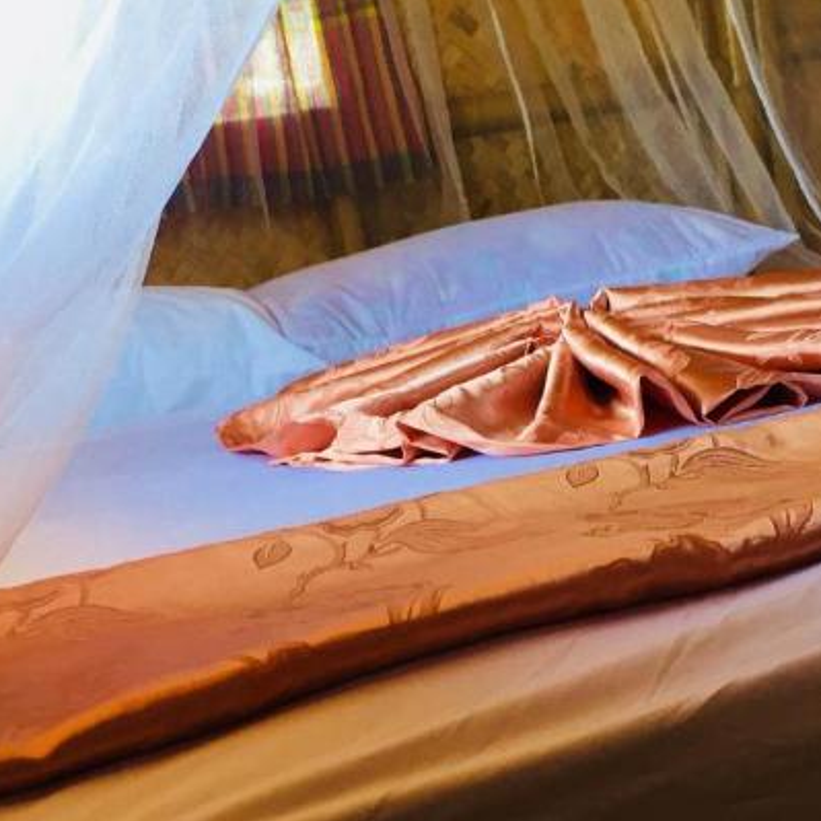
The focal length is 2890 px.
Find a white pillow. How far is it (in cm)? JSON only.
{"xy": [505, 270], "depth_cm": 365.4}
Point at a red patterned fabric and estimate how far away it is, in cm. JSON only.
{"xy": [317, 89], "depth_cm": 391.7}
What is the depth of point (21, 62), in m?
2.234
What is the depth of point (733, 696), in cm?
211.6
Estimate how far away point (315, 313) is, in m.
3.652
